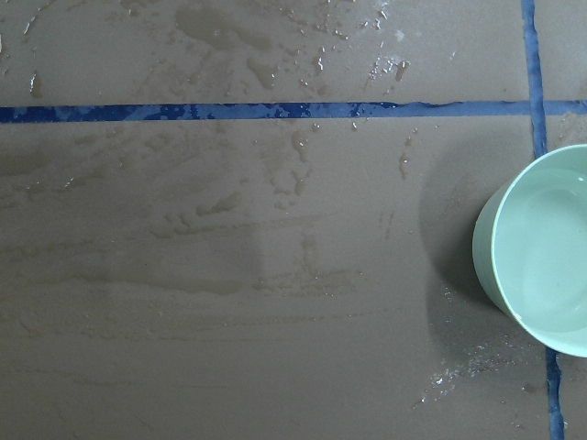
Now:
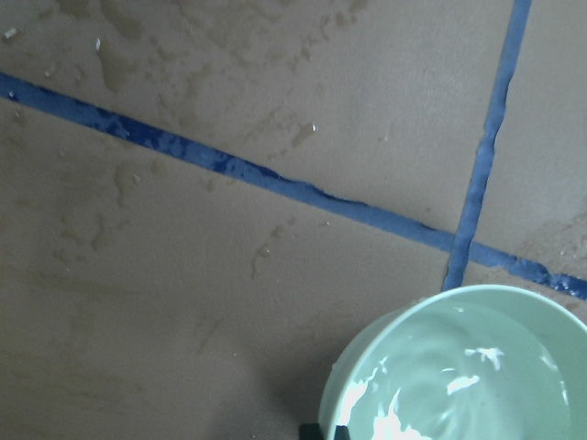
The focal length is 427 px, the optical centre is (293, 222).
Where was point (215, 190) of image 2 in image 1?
[358, 129]
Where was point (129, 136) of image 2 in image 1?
[290, 114]
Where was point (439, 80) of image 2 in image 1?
out of view
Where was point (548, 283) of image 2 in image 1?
out of view
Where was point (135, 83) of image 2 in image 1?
[280, 79]
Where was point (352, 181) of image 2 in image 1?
[445, 90]
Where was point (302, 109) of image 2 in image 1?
[393, 53]
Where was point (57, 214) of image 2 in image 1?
[267, 180]
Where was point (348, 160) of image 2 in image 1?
[437, 76]
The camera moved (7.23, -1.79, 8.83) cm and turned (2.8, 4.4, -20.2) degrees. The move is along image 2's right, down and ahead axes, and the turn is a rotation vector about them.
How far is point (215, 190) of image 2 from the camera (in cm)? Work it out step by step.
Match in image 1: (358, 129)
Lens distortion: small
With the camera's turn undone = (358, 129) rotated by (-2.8, -4.4, 20.2) degrees = (349, 173)
Parallax in x = 349 - 215 = 134 px
Pixels from centre = 349 - 293 = 56 px
Depth = (focal length · move right - pixels from centre · move ahead) / parallax = (427 · 7.23 - 56 · 8.83) / 134 = (3087.21 - 494.48) / 134 = 2592.73 / 134 = 19.3 cm
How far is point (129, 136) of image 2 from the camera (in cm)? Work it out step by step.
Match in image 1: (290, 114)
Lens distortion: small
With the camera's turn undone = (290, 114) rotated by (-2.8, -4.4, 20.2) degrees = (292, 135)
Parallax in x = 292 - 129 = 163 px
Pixels from centre = 292 - 293 = -1 px
Depth = (focal length · move right - pixels from centre · move ahead) / parallax = (427 · 7.23 - (-1) · 8.83) / 163 = (3087.21 - (-8.83)) / 163 = 3096.04 / 163 = 19.0 cm
